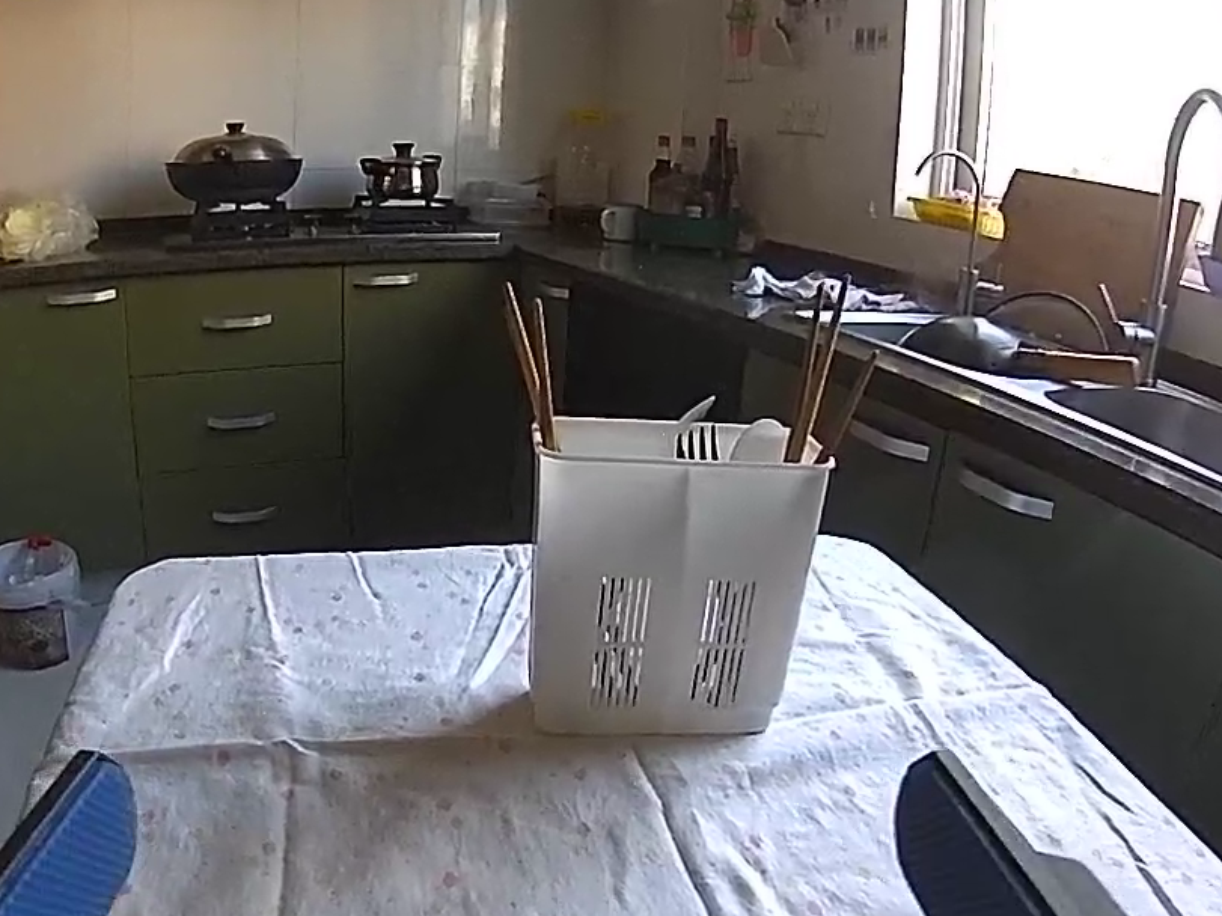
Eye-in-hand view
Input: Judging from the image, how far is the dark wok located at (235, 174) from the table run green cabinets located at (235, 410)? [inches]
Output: 21.3 inches.
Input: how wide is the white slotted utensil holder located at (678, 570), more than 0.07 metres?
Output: Yes.
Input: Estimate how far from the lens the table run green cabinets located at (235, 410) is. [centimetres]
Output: 197.0 centimetres.
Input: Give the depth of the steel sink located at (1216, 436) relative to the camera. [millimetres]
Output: 977 millimetres.
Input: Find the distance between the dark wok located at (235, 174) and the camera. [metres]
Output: 1.934 metres.
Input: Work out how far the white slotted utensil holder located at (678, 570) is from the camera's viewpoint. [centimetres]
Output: 45.0 centimetres.
